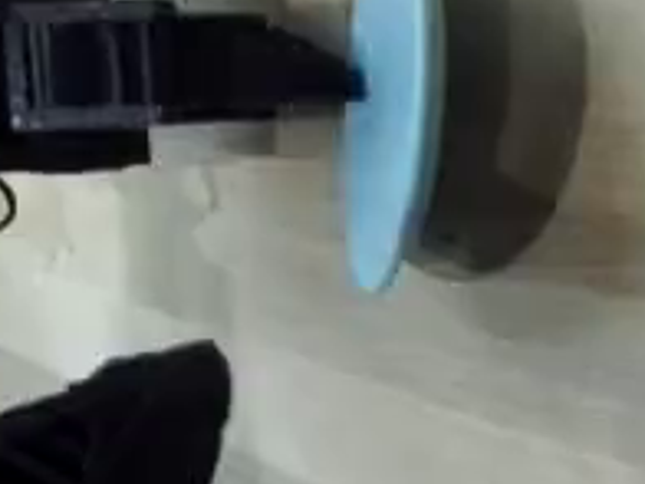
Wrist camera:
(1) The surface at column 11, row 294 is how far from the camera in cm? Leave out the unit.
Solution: 65.4
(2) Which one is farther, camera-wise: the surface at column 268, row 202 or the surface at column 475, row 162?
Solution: surface at column 268, row 202
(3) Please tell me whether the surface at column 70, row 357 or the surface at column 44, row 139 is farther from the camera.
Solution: surface at column 70, row 357
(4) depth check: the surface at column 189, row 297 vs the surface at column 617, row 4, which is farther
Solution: surface at column 189, row 297
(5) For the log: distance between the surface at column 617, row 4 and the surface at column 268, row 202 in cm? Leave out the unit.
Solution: 17.8
